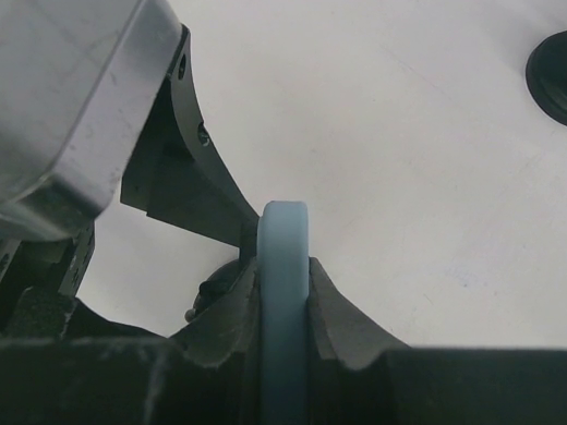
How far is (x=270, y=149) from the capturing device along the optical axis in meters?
0.41

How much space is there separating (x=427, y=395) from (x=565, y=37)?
53.4cm

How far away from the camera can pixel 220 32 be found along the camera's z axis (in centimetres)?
44.4

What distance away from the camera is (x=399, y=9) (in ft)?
1.51

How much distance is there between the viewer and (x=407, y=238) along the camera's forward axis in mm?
388

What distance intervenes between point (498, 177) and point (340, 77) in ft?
0.60

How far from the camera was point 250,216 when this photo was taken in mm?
188

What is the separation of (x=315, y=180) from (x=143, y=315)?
194 mm

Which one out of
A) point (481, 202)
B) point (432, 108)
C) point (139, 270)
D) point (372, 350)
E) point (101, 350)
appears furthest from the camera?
point (432, 108)

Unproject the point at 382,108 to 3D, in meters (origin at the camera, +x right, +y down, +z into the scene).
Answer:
(0.099, -0.104, 0.425)

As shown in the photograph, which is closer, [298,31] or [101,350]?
[101,350]

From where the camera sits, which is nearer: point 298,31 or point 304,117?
point 304,117

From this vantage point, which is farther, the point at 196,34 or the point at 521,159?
the point at 196,34

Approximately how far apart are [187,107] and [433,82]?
0.36 m

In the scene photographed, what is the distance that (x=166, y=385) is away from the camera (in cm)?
3.8

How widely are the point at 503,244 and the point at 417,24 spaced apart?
0.25m

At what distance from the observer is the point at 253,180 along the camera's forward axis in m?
0.40

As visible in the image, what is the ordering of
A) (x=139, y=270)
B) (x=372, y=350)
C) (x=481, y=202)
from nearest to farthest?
(x=372, y=350) → (x=139, y=270) → (x=481, y=202)

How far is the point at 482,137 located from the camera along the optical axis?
420mm

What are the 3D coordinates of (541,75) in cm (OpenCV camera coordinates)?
(26.3, -13.9, 42.7)

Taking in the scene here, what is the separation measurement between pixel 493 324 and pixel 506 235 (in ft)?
0.27

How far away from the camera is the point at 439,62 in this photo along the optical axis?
0.44 meters

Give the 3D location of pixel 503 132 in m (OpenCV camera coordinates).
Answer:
(0.220, -0.080, 0.422)
